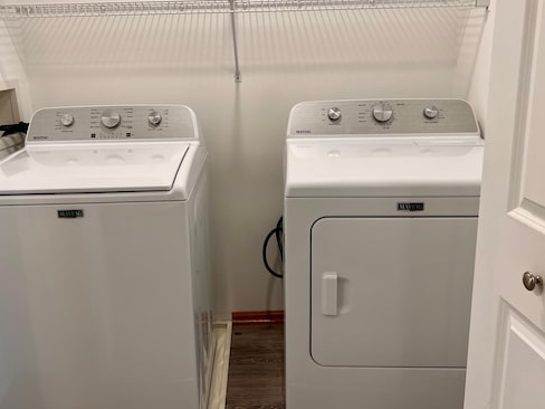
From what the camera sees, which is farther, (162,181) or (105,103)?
(105,103)

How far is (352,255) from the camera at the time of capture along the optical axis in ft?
5.30

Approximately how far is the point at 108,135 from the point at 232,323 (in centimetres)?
114

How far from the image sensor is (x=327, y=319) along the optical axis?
1676 millimetres

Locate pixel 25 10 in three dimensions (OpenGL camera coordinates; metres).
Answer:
(-0.99, 0.78, -1.99)

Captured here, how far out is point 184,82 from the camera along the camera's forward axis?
2.28 meters

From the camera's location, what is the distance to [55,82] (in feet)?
7.43

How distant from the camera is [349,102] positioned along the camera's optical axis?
6.89ft

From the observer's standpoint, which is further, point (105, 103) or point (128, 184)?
point (105, 103)

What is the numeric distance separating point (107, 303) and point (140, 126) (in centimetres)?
78

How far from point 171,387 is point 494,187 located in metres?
1.22

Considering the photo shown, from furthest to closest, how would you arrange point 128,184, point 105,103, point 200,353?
point 105,103
point 200,353
point 128,184

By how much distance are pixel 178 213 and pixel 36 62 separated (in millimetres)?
1227

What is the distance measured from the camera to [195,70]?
2.27 metres

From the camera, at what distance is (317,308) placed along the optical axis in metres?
1.67

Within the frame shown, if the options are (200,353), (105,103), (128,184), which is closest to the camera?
(128,184)

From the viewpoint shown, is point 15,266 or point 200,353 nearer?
point 15,266

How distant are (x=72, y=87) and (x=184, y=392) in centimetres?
141

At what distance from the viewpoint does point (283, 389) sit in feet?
7.13

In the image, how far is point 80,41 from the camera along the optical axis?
2.22 metres

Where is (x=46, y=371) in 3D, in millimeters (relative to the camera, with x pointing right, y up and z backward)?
(-735, -542, -1672)

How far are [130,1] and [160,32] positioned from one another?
18cm

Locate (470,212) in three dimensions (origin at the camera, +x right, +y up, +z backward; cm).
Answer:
(59, -2, -156)
